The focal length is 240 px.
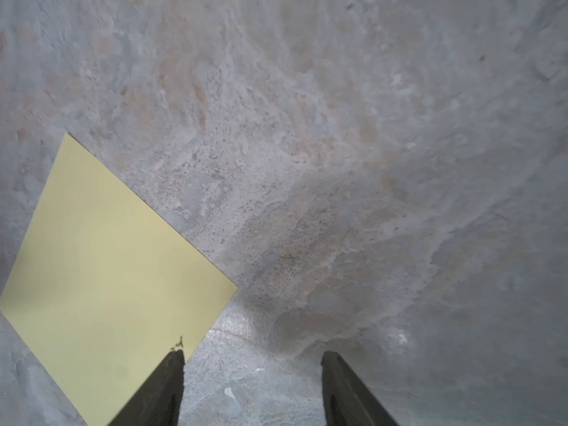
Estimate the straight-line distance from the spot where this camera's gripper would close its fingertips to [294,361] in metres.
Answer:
0.04

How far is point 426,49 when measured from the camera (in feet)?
0.37

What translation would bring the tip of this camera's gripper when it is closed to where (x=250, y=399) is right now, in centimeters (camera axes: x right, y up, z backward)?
(-0.6, -3.9, -3.3)

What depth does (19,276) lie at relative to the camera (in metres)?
0.15

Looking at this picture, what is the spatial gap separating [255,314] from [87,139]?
0.483 ft

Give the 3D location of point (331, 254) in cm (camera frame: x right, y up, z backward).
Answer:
(2.2, -1.9, -11.8)

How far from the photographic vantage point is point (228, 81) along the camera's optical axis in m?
0.12

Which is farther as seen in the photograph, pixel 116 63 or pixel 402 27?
pixel 116 63

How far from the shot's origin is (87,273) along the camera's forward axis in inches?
5.55

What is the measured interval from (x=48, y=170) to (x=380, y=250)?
0.699ft

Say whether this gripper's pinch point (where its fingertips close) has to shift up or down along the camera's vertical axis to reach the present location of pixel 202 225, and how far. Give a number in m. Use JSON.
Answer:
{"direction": "up", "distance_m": 0.049}

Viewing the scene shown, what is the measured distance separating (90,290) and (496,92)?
23.2 cm

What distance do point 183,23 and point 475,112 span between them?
145 mm

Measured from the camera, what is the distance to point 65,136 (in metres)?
0.14

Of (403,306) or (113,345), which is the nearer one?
(403,306)

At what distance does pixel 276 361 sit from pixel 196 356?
4.7 cm

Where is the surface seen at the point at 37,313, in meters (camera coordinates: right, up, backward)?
(-0.182, -0.068, -0.149)

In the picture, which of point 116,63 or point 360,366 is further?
point 116,63

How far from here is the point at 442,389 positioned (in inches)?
4.36

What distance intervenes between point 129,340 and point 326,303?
12.4cm

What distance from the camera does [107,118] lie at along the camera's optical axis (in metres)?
0.14

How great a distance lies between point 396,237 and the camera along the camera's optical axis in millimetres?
114

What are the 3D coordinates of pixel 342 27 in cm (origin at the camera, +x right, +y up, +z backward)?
(2.5, 7.8, -11.7)

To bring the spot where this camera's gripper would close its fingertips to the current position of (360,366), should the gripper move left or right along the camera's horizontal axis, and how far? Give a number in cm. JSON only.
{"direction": "right", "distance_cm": 4.8}

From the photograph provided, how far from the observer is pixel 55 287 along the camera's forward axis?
0.479ft
